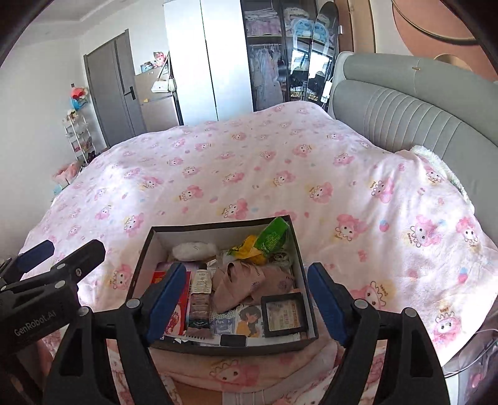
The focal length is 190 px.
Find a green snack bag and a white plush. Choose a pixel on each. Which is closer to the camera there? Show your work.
Green snack bag: pixel (270, 241), depth ≈ 32.6 cm
White plush: pixel (190, 250), depth ≈ 37.9 cm
Depths: 32.6 < 37.9
Closer: green snack bag
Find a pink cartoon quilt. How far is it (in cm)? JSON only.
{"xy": [391, 230], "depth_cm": 34.9}
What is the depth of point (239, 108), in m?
1.879
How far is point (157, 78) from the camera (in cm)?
157.7
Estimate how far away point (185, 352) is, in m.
0.260
